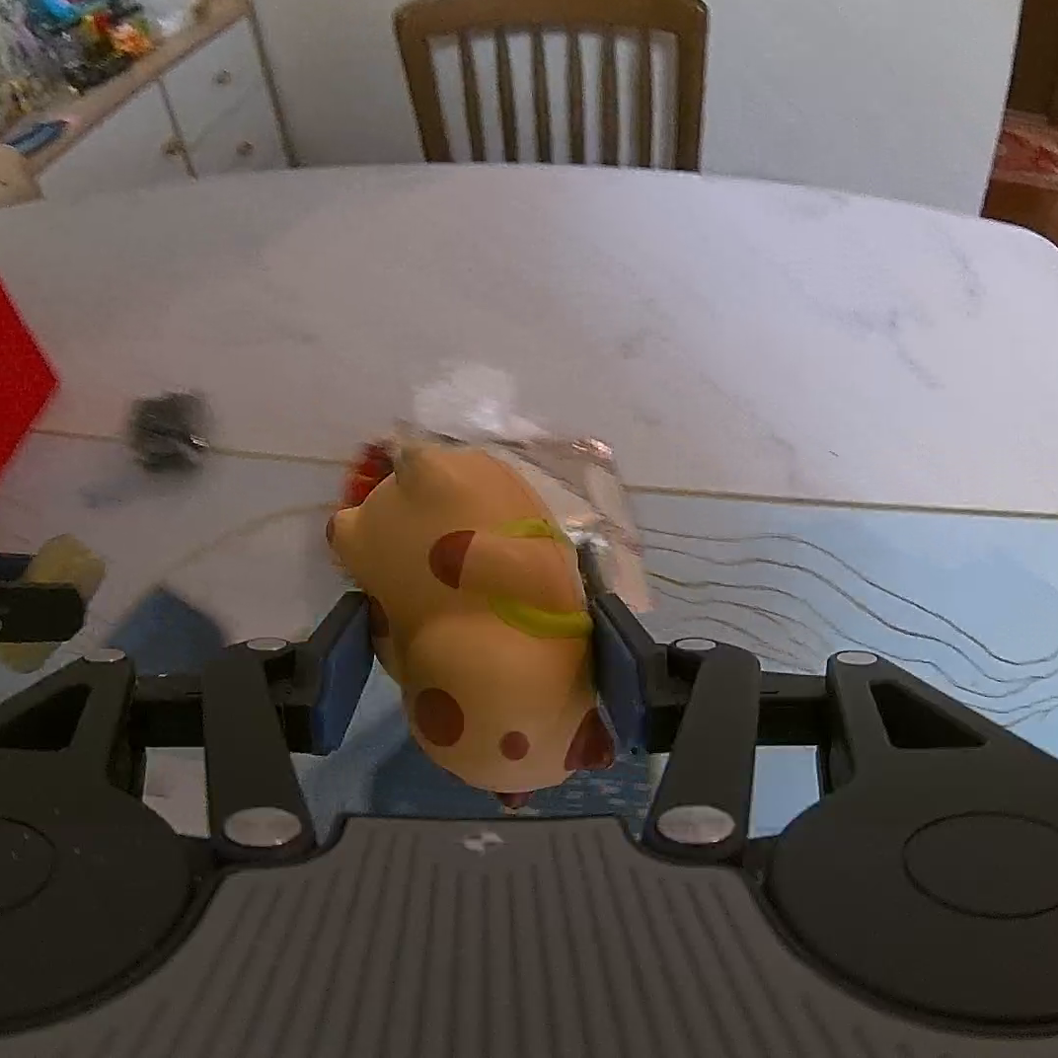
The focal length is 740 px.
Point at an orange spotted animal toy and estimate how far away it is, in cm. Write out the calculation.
Location: (463, 561)
Edges: (403, 446), (558, 783)
Apparent size = sqrt((558 - 403)^2 + (783 - 446)^2) = 371 px
True size ≈ 6.7 cm
Depth = focal length * true size / apparent size = 740 * 6.7 / 371 = 13.4 cm
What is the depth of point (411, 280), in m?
0.437
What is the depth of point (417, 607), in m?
0.125
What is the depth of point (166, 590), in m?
0.306
